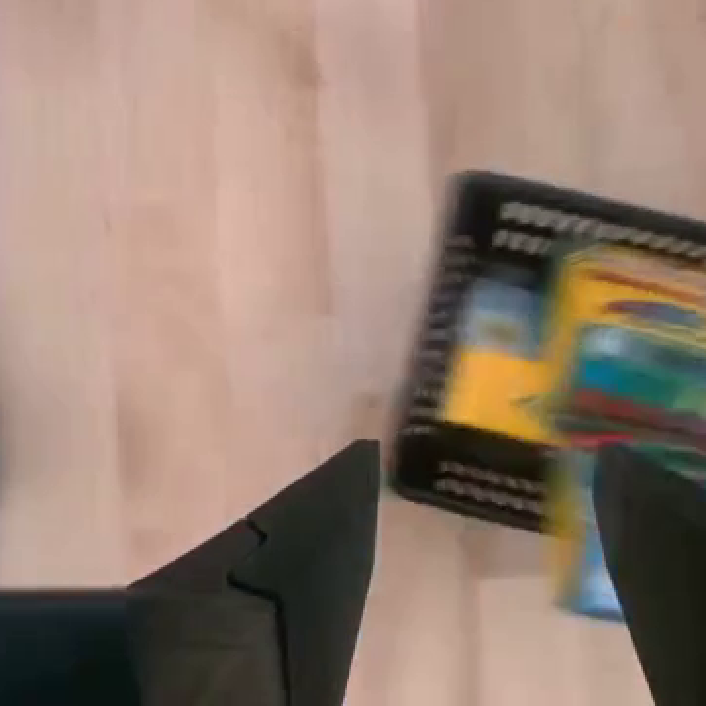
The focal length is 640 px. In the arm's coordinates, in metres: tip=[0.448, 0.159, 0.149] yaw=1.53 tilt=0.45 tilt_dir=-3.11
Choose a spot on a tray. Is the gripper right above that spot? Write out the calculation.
Tray: pixel (475, 461)
Going straight down, the gripper lands at: (485, 442)
Offset right in the image ≈ -0.003 m
Offset up in the image ≈ -0.006 m
Image right, in the arm's axes = (cos(yaw), sin(yaw)) = (cos(1.53), sin(1.53)) = (0.041, 0.999)
Image up, in the arm's axes = (-sin(yaw), cos(yaw)) = (-0.999, 0.041)
Move = offset right × image right + offset up × image up = -0.003 × (0.041, 0.999) + (-0.006) × (-0.999, 0.041) = (0.006, -0.003) m
Target = tip + move = (0.448, 0.159) + (0.006, -0.003) = (0.454, 0.156) m
Length of the move = √(0.006² + (-0.003)²) = 0.007 m
Lined up (within 0.02 m)? 0.007 < 0.02, so yes
